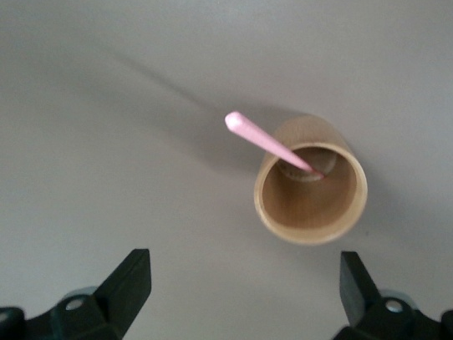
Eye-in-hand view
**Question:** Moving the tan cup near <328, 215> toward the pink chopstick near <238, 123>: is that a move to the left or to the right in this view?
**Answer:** left

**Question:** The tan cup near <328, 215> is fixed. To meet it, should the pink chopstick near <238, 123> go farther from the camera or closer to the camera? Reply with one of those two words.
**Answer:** farther

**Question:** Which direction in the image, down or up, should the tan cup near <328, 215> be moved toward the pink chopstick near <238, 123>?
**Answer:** up

